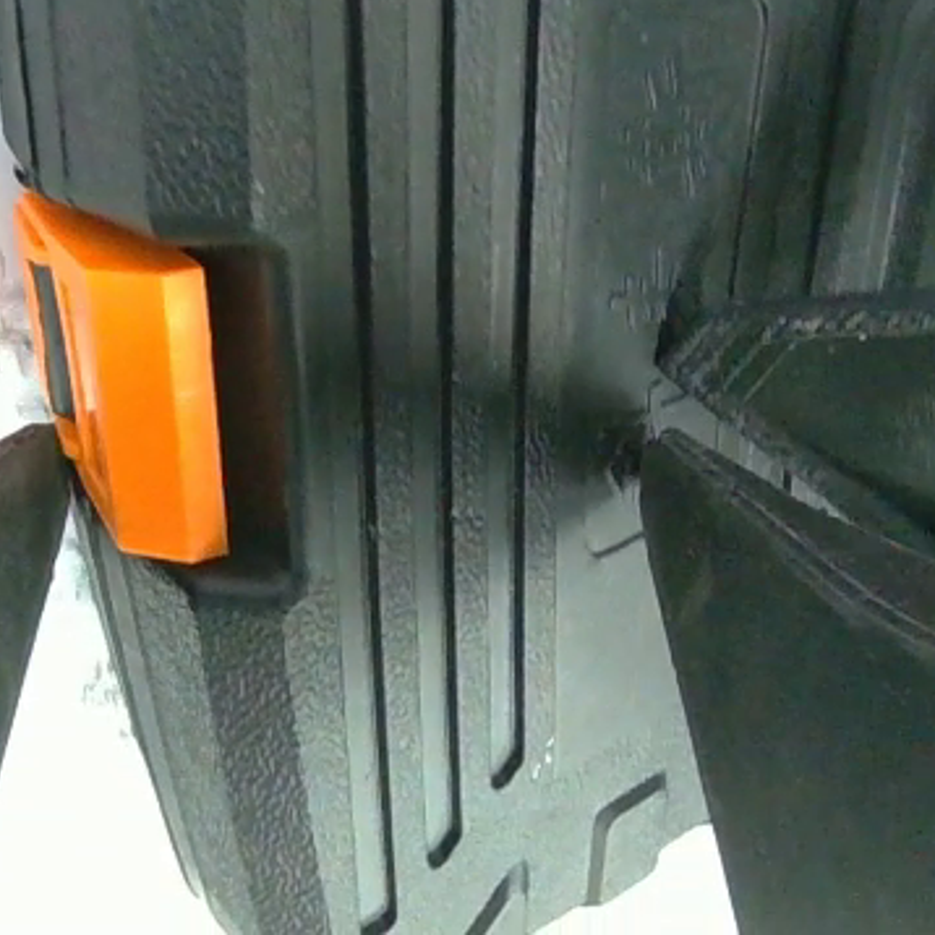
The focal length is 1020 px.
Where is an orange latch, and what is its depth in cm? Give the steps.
Position in the image: (121, 327)
Edges: (106, 222), (154, 556)
Apparent size = √((154 - 106)² + (556 - 222)²) = 337 px
Real size ≈ 3.7 cm
Distance = focal length · real size / apparent size = 1020 · 3.7 / 337 = 11.2 cm
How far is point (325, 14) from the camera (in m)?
0.10
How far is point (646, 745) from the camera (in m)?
0.17
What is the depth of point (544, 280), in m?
0.12
